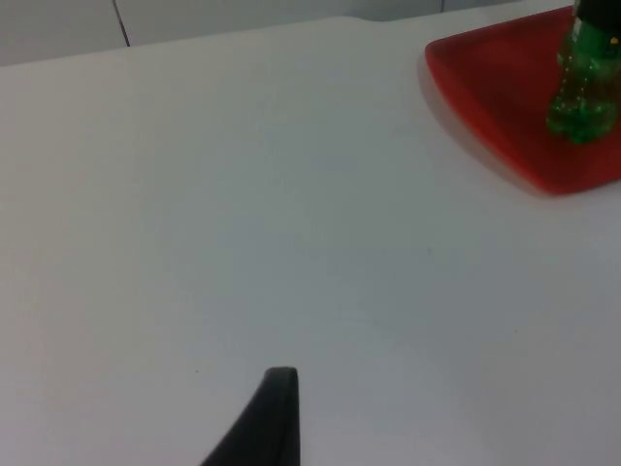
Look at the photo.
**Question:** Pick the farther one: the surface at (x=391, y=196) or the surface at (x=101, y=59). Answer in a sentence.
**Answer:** Out of the surface at (x=391, y=196) and the surface at (x=101, y=59), the one further from the camera is the surface at (x=101, y=59).

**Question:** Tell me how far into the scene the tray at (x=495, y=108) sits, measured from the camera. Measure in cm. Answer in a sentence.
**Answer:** The z-distance from the camera to the tray at (x=495, y=108) is 60.8 cm.

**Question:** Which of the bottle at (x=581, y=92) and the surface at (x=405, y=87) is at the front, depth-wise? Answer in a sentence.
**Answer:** Weighing the bottle at (x=581, y=92) against the surface at (x=405, y=87) for camera distance, the nearer is the bottle at (x=581, y=92).

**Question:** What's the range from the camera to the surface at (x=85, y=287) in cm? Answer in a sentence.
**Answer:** In this image, the depth of the surface at (x=85, y=287) is roughly 48.6 cm.

